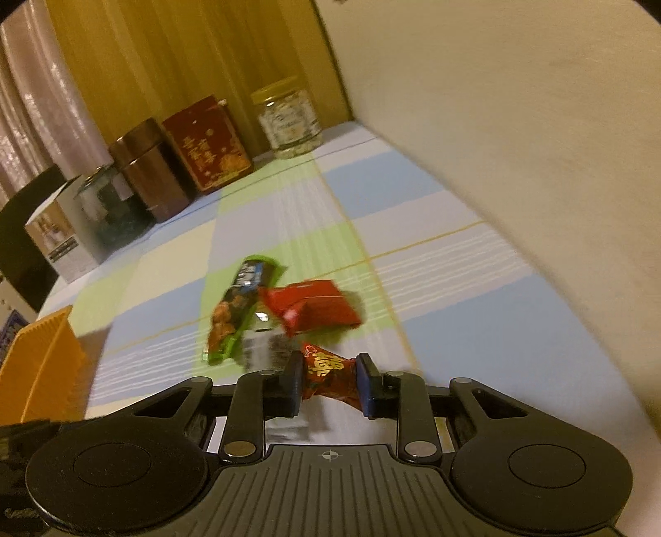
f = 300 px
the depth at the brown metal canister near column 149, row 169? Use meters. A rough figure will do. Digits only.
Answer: 0.47
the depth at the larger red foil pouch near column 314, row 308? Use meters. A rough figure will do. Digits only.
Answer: 0.21
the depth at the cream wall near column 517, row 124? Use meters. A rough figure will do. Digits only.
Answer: 0.16
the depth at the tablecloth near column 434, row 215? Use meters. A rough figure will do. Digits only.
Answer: 0.29
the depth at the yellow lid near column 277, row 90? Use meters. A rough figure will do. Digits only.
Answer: 0.44
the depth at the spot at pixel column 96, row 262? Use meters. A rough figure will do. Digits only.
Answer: 0.52
